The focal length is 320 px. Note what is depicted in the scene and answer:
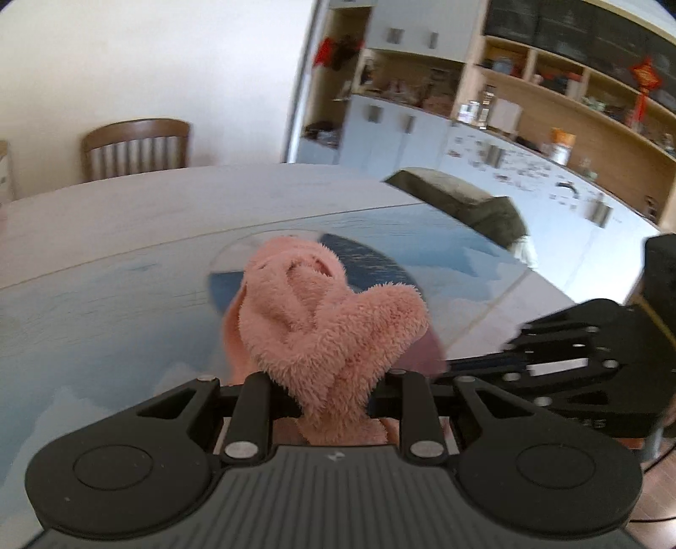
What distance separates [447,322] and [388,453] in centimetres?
31.1

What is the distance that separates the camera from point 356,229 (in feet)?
1.647

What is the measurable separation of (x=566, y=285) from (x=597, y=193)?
0.647 meters

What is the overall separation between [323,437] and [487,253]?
1.821ft

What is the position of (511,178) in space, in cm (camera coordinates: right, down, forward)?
(117.5, -68.0, 179.7)

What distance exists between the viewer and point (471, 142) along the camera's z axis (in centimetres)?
191.7

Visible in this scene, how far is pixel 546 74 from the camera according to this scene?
1.493 meters

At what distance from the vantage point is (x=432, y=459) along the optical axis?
0.177 feet

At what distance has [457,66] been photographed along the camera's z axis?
1.883 m

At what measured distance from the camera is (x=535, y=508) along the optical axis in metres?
0.036

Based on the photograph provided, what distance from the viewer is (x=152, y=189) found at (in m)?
0.478

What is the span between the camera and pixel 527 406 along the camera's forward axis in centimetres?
7.2

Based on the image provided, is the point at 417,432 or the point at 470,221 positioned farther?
the point at 470,221

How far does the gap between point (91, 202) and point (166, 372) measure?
15.42 inches

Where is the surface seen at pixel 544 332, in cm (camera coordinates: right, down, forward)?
(14.7, 3.6, 18.4)

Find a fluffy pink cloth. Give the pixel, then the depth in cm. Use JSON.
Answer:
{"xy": [325, 321], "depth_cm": 11.3}

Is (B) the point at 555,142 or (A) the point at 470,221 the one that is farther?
(B) the point at 555,142

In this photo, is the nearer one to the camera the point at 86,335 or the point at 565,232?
the point at 86,335
